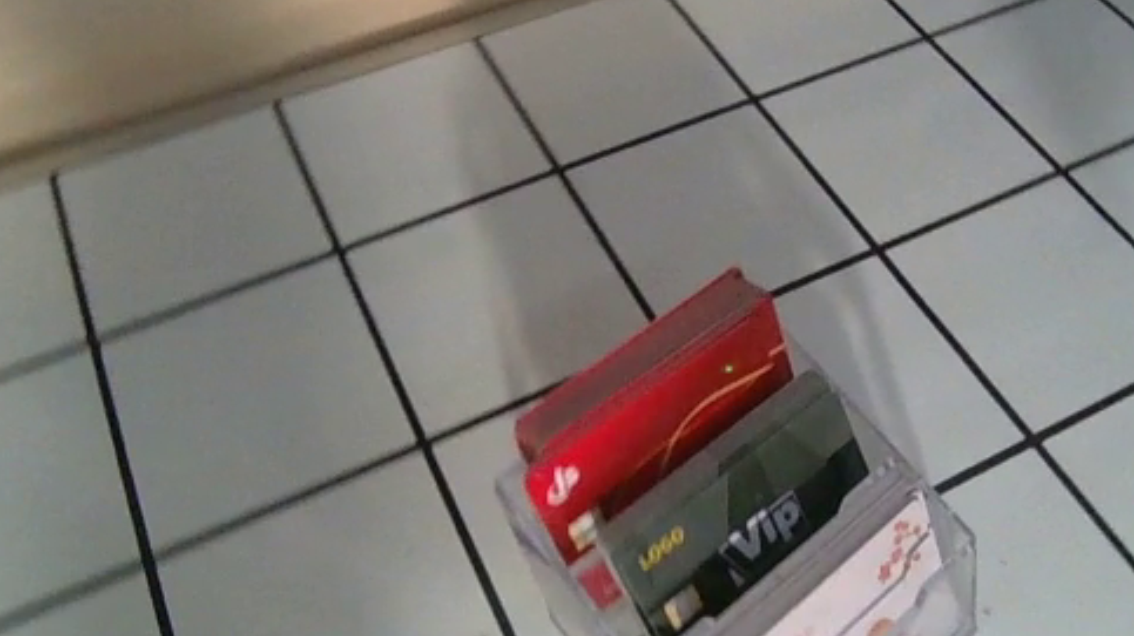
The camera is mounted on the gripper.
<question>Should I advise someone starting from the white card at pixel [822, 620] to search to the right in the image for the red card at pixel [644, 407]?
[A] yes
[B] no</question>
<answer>[B]</answer>
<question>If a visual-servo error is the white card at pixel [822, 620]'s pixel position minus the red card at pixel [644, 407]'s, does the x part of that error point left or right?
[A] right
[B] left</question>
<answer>[A]</answer>
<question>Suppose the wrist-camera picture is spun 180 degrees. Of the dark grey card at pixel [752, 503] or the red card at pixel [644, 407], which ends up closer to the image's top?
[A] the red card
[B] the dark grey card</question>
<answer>[B]</answer>
